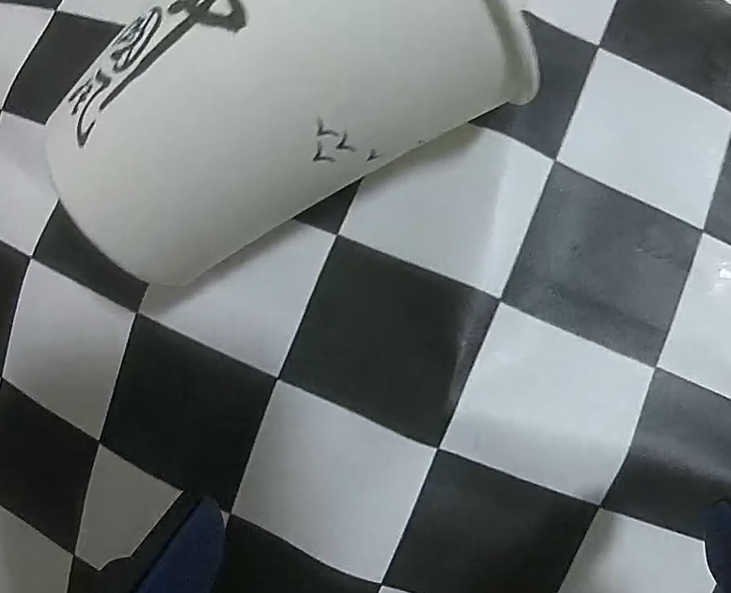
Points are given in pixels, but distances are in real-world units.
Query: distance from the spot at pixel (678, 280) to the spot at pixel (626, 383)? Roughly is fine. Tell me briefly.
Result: approx 39 millimeters
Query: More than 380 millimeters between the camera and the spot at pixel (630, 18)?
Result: No.
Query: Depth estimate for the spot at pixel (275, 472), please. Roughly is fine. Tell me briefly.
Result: Maybe 181 millimeters.
